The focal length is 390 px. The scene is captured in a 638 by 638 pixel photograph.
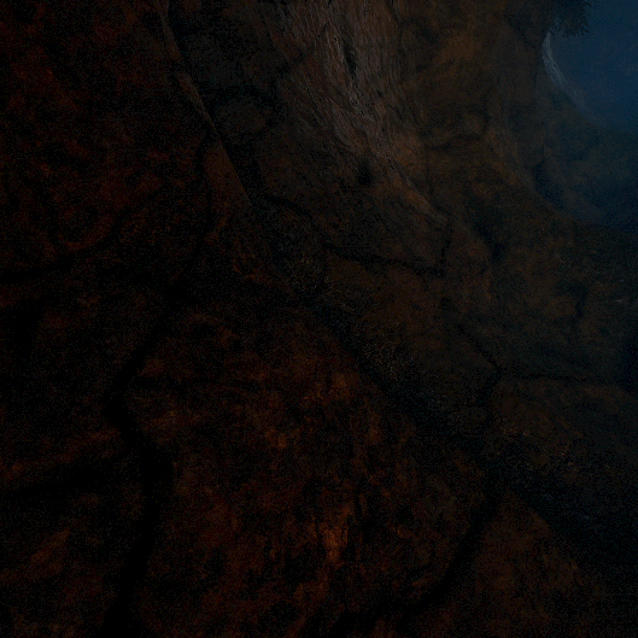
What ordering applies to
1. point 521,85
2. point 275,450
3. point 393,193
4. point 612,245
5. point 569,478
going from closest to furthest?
point 275,450, point 569,478, point 393,193, point 612,245, point 521,85

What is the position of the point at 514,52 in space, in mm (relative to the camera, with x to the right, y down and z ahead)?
(3249, -4446, 6610)

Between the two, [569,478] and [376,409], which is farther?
[569,478]

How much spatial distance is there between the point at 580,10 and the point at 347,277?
394 inches

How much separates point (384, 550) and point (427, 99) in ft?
16.1

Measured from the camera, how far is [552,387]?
10.6 ft

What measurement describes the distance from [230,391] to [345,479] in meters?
0.72

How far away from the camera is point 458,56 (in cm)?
485

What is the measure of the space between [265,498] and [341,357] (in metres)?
1.09

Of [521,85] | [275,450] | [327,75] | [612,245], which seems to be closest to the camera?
[275,450]

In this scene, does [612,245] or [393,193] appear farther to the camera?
[612,245]

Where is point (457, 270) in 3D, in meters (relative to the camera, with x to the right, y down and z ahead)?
(1.25, -0.43, 3.55)

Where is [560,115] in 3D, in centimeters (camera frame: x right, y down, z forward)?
(591, -500, 976)

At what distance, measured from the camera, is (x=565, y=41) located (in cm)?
1520

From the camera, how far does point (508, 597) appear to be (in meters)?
2.02

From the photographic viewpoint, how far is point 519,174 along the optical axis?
591 cm

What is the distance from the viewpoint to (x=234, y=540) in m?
1.43

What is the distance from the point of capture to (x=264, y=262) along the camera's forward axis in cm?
240

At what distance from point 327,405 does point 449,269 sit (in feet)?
6.57

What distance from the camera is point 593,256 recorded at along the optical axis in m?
4.83

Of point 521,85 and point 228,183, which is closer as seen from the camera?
point 228,183

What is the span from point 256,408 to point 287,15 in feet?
8.90

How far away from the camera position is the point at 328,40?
307cm
